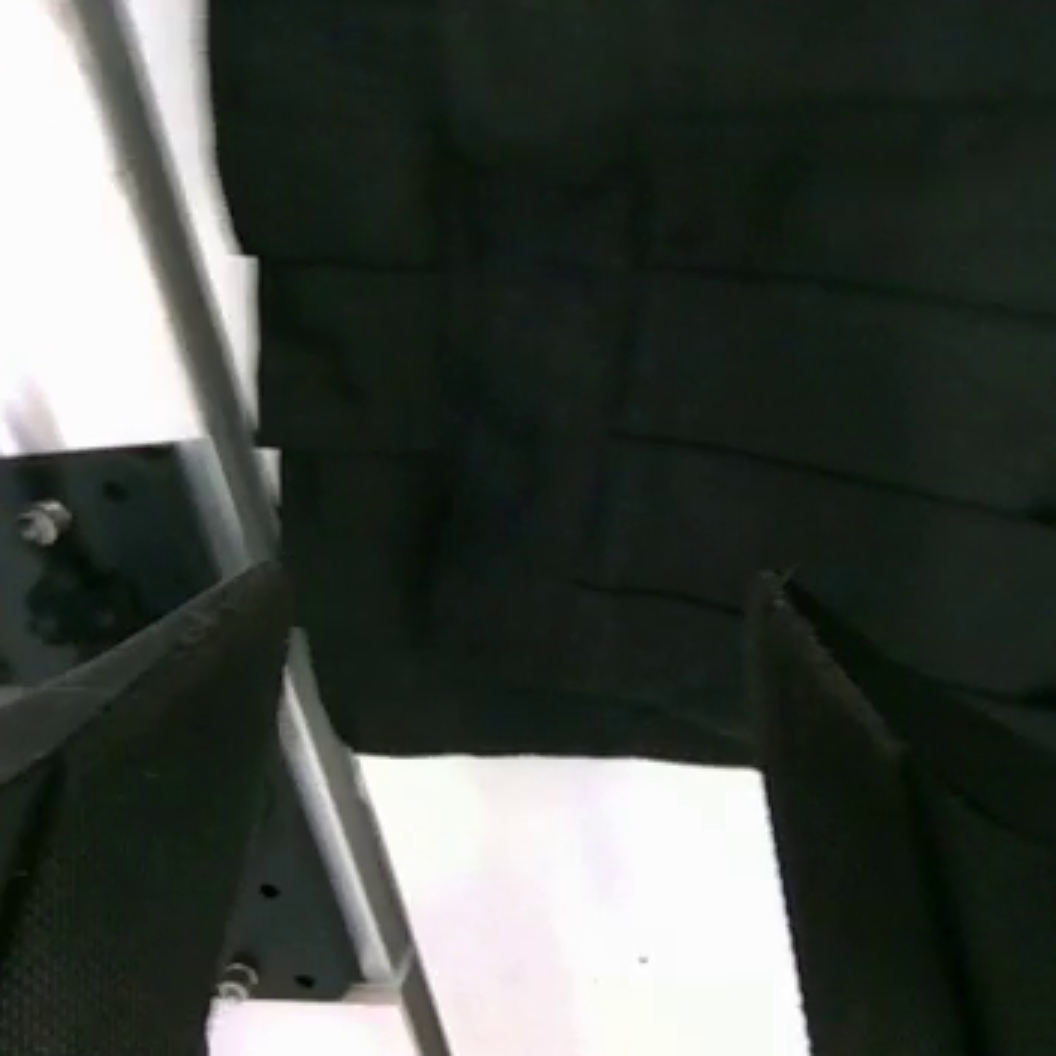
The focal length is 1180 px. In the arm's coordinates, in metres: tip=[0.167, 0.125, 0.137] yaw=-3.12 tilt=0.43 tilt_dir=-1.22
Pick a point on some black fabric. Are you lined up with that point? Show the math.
Black fabric: at (805, 148)
Going straight down, the gripper lands at: (616, 296)
Offset right in the picture ≈ 0.037 m
Offset up in the picture ≈ 0.032 m
Picture right, in the arm's axes = (cos(yaw), sin(yaw)) = (cos(-3.12), sin(-3.12)) = (-1.000, -0.022)
Picture up, in the arm's axes = (-sin(yaw), cos(yaw)) = (0.022, -1.000)
Move = offset right × picture right + offset up × picture up = 0.037 × (-1.000, -0.022) + 0.032 × (0.022, -1.000) = (-0.036, -0.033) m
New position = tip + move = (0.167, 0.125) + (-0.036, -0.033) = (0.131, 0.092) m
Distance to move = √((-0.036)² + (-0.033)²) = 0.049 m
Lined up (within 0.02 m)? 0.049 ≥ 0.02, so no
